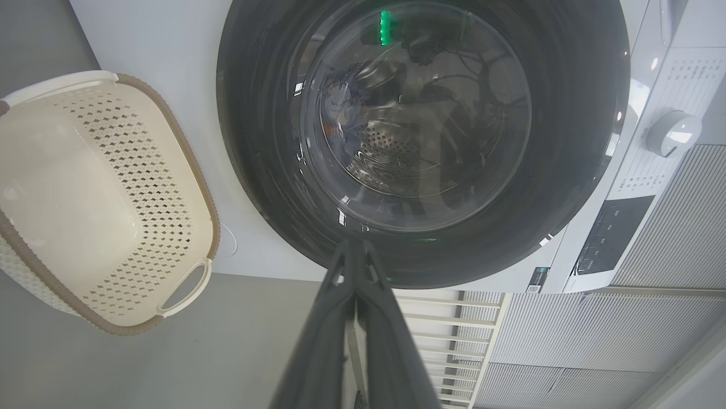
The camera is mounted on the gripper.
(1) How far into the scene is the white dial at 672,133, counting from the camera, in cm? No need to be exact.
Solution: I'd estimate 31 centimetres.
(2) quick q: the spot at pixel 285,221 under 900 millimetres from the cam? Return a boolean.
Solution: true
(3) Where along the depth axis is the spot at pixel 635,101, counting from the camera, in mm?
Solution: 303 millimetres.
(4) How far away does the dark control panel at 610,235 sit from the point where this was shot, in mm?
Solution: Estimated at 405 millimetres.
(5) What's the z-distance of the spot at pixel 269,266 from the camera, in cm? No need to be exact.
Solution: Roughly 53 centimetres.
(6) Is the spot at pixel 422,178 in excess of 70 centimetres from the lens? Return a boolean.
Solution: false
